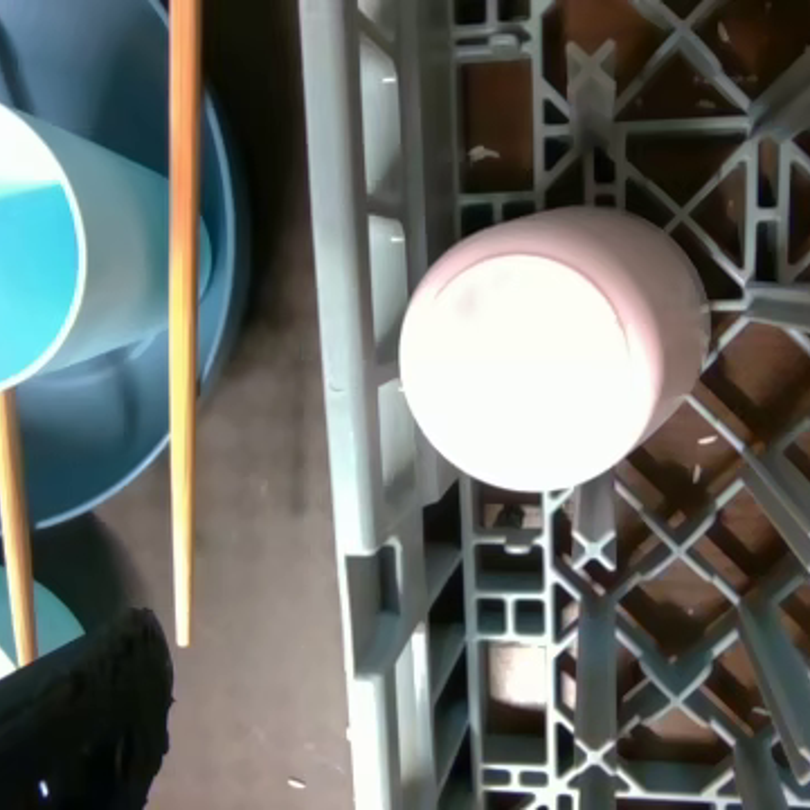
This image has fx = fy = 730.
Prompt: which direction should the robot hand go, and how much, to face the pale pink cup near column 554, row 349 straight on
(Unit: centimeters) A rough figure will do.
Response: 1 centimeter to the right, 2 centimeters up

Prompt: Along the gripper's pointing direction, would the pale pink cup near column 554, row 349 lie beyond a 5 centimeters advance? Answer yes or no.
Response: yes

